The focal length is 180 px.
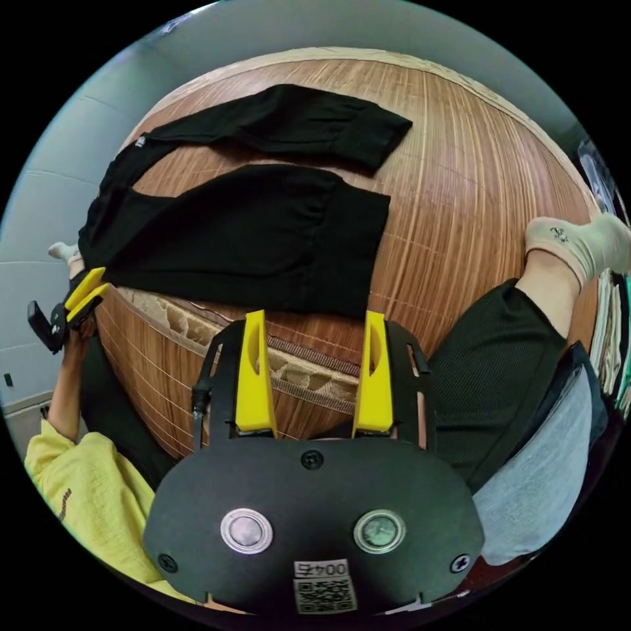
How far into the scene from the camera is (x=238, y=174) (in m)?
0.18

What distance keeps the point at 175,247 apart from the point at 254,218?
14.0cm

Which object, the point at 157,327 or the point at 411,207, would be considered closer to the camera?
the point at 411,207

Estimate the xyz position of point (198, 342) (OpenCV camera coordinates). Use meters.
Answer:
(-0.166, 0.029, 0.227)

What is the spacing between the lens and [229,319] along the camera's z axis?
0.23m

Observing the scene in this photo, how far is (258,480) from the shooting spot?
3.9 cm

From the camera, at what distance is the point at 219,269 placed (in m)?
0.21

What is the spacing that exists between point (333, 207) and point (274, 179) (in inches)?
3.37

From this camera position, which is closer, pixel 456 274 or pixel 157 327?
pixel 456 274

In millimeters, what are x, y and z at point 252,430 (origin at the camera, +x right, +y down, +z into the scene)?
(-25, 41, 61)

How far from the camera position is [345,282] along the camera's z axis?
193 millimetres

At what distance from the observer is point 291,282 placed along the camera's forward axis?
0.20 meters

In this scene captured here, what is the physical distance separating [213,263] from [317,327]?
15.9 cm

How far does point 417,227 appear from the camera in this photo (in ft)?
0.58

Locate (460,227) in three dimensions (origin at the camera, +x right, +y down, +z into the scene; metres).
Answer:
(0.174, -0.113, 0.167)

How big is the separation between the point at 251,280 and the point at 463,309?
25.5 cm

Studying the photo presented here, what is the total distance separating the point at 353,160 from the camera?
0.17 meters

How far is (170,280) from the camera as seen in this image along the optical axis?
0.22 meters

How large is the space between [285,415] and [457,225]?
32.3 cm

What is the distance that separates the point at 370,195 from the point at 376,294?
116 mm
